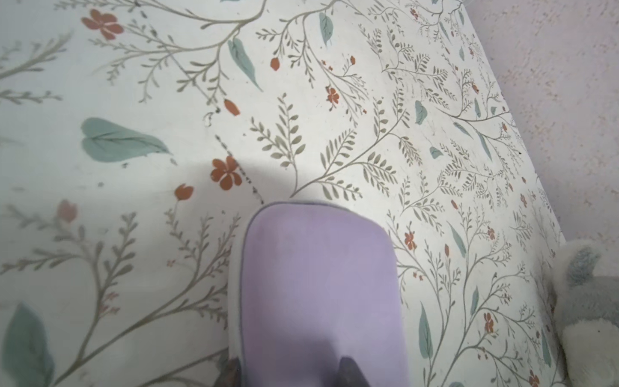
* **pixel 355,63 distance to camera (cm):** 23
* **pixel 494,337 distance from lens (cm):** 23
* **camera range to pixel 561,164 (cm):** 46
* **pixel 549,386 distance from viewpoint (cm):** 26
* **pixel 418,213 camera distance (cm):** 22
